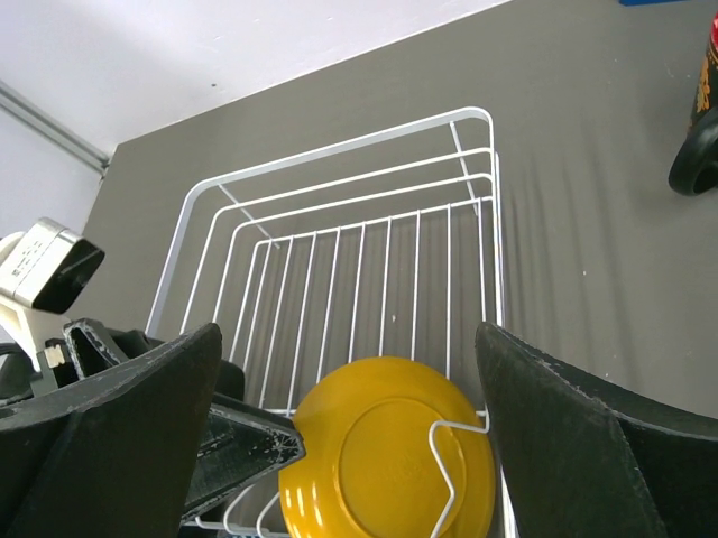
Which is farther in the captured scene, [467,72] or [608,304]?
[467,72]

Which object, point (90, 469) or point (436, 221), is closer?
point (90, 469)

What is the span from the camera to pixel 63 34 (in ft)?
2.070

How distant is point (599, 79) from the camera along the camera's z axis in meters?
0.432

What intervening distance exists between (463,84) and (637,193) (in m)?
0.236

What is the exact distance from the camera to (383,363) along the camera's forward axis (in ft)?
1.013

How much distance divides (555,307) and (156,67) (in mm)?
666

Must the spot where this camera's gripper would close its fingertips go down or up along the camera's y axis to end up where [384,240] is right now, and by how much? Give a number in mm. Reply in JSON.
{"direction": "up", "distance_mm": 54}

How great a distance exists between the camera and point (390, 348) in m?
0.404

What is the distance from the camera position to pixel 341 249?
48.0 cm

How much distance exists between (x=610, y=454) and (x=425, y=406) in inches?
8.98

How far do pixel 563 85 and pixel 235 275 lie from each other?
16.54 inches

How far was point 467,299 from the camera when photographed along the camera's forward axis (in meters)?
0.392

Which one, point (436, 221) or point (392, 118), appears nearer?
point (436, 221)

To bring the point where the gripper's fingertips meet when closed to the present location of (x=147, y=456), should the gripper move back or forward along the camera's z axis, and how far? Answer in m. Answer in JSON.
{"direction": "back", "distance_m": 0.053}

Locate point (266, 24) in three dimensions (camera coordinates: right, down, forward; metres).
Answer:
(-0.126, -0.339, 0.594)

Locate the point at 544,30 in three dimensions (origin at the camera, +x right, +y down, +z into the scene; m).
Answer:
(0.210, -0.273, 0.491)

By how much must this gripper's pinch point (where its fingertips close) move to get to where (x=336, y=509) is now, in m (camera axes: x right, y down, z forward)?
(-0.010, 0.117, 0.104)

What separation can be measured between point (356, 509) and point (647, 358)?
0.231 meters

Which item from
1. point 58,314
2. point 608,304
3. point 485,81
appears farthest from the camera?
point 485,81

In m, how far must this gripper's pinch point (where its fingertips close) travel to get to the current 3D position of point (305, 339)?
0.308

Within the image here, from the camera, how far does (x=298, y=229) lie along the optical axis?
52.2 cm

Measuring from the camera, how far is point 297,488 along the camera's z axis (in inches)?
10.27

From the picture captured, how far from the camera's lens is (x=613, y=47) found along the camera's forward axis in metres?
0.440

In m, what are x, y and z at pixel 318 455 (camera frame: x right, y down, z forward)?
(-0.025, 0.112, 0.268)

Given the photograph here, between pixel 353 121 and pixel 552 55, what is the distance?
239 mm

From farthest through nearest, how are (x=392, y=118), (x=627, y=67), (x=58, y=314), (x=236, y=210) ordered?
(x=236, y=210) → (x=392, y=118) → (x=627, y=67) → (x=58, y=314)
